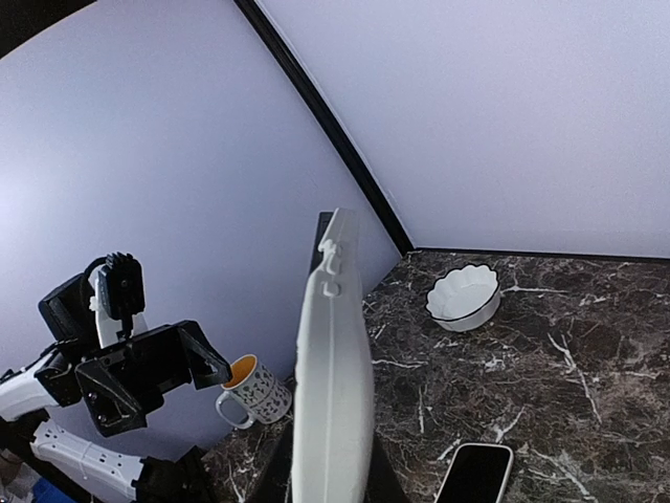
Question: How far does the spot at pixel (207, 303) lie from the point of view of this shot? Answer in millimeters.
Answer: approx. 702 mm

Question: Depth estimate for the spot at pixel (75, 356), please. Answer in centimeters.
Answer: approx. 31.9 cm

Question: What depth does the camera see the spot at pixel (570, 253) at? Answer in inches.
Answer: approx. 21.9 in

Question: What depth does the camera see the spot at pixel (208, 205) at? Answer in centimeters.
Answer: approx. 69.9 cm

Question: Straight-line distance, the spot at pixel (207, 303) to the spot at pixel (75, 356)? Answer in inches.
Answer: approx. 15.1 in

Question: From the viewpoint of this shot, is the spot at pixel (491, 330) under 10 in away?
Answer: no

